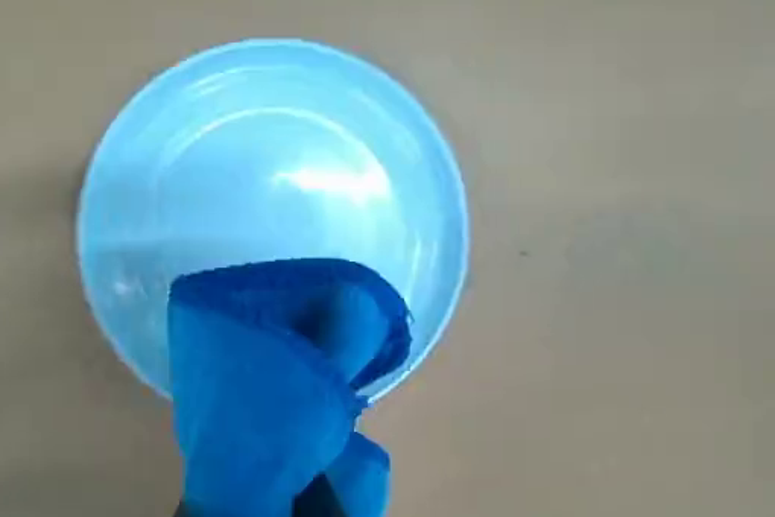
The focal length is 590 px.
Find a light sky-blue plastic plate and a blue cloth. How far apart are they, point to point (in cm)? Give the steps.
Light sky-blue plastic plate: at (265, 149), depth ≈ 30.3 cm
Blue cloth: at (268, 435), depth ≈ 12.5 cm
Offset in the image plane ≈ 11.2 cm
Depth offset = 30.3 - 12.5 = 17.8 cm
Total distance = sqrt(offset in the image plane^2 + depth offset^2) = sqrt(11.2^2 + 17.8^2) = 21.0 cm
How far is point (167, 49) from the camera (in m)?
0.294
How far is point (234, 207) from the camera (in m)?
0.309
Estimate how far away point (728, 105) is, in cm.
32.9
